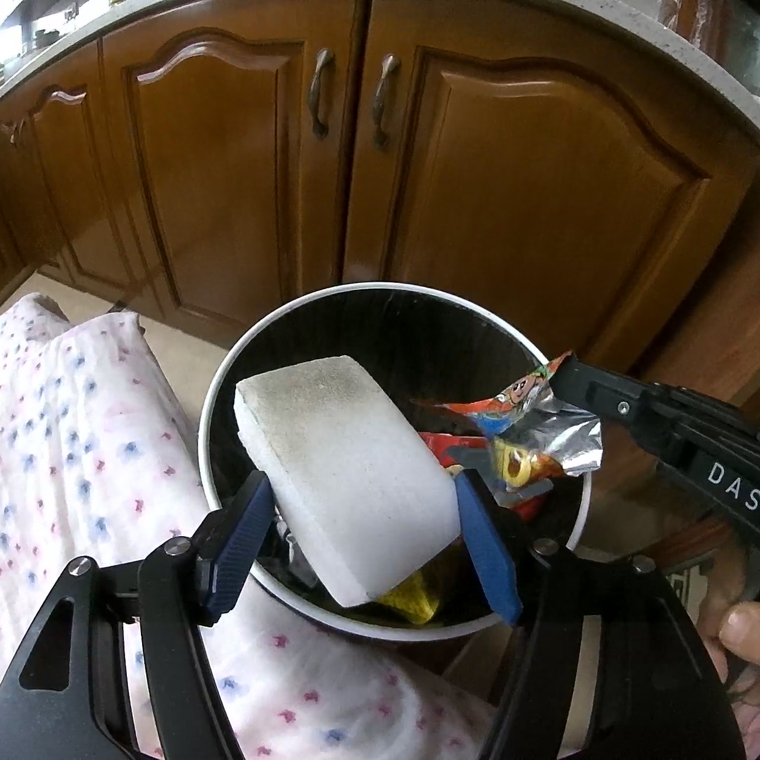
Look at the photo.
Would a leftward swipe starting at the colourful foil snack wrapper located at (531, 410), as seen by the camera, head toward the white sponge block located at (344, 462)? Yes
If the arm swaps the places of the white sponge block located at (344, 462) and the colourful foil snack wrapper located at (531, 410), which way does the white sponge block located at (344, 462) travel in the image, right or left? Right
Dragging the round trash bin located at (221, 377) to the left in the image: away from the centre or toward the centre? Away from the centre
